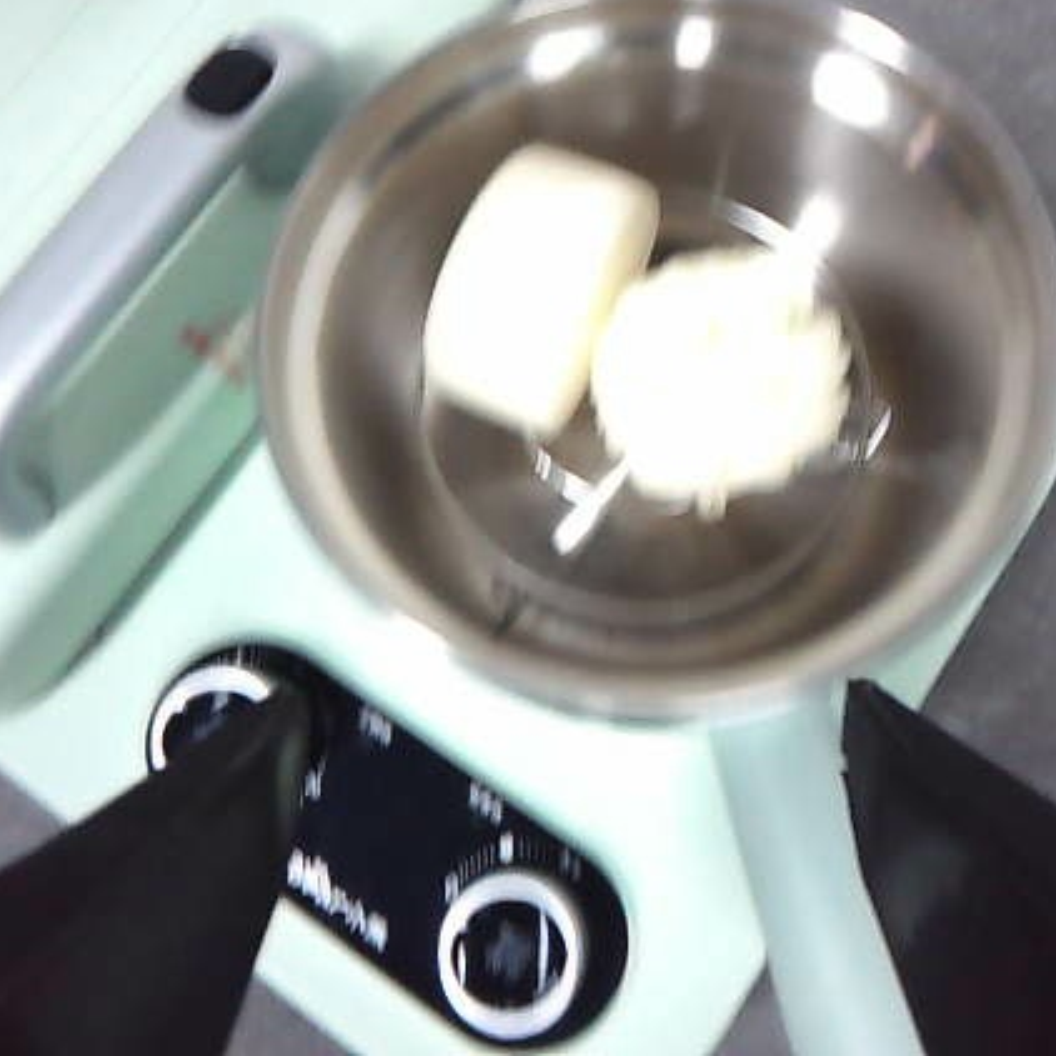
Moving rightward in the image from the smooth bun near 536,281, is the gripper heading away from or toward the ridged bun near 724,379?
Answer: Toward
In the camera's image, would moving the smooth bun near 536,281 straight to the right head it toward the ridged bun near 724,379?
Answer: Yes
